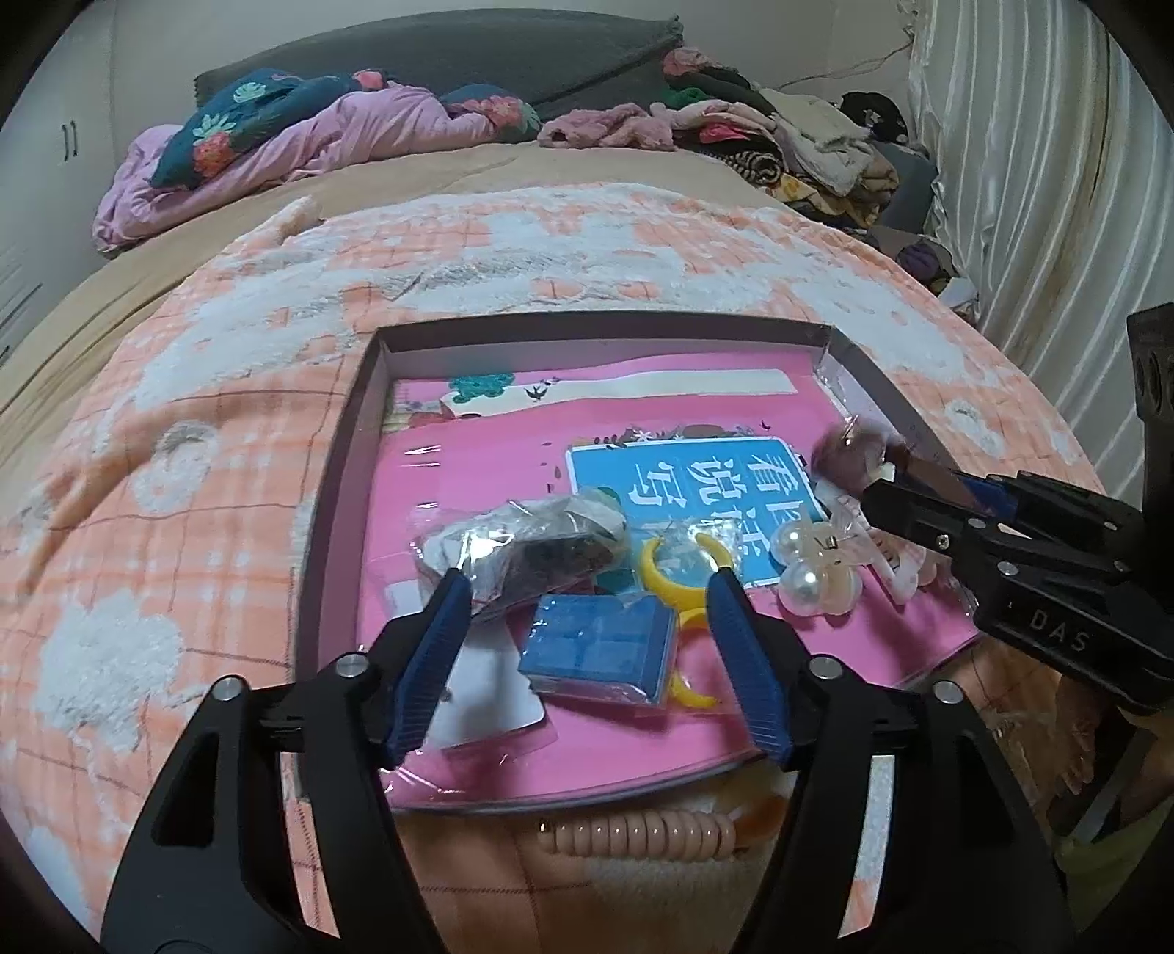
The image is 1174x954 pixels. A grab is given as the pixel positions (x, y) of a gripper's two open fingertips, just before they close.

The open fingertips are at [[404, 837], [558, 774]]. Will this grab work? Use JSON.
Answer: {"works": false, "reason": "finger_hits_object"}

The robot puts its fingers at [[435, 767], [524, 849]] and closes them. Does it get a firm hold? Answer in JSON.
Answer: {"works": true}

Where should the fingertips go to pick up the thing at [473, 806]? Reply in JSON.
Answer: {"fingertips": [[566, 762], [582, 840]]}

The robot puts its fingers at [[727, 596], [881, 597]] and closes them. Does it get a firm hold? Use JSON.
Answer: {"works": true}

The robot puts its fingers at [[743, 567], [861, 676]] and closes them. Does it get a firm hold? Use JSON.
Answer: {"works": false, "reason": "slips"}

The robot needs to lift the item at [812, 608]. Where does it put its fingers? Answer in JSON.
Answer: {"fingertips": [[751, 525], [861, 631]]}

